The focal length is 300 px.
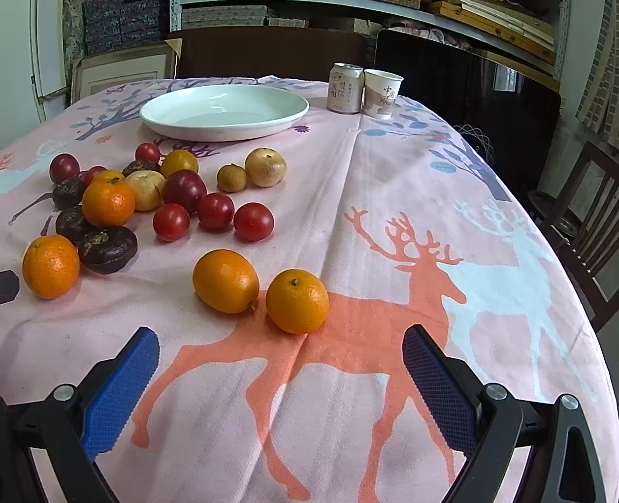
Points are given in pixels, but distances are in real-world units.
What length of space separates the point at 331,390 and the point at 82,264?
198mm

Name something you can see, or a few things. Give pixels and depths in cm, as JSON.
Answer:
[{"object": "white plate", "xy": [224, 112], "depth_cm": 44.3}]

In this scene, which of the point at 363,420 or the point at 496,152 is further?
the point at 496,152

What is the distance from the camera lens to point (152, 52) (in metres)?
1.01

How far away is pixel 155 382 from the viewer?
0.13 metres

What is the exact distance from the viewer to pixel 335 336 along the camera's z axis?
0.17 metres

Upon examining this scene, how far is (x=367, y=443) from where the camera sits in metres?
0.12

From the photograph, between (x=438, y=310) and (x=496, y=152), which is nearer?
(x=438, y=310)

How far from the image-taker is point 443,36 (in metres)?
1.03

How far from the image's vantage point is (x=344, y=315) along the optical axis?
0.18 m

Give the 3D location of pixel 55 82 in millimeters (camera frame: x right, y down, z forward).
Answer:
(-1283, -874, 959)

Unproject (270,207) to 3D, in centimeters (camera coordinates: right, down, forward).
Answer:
(-3.5, -3.9, 26.5)

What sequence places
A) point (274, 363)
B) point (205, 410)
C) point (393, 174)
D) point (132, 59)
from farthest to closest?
point (132, 59), point (393, 174), point (274, 363), point (205, 410)

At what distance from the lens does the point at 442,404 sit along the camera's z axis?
7.8 cm

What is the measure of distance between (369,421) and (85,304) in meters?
0.19

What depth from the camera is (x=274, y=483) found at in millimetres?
104

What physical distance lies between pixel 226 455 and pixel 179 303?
3.83 inches

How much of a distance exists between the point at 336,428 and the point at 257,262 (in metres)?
0.12
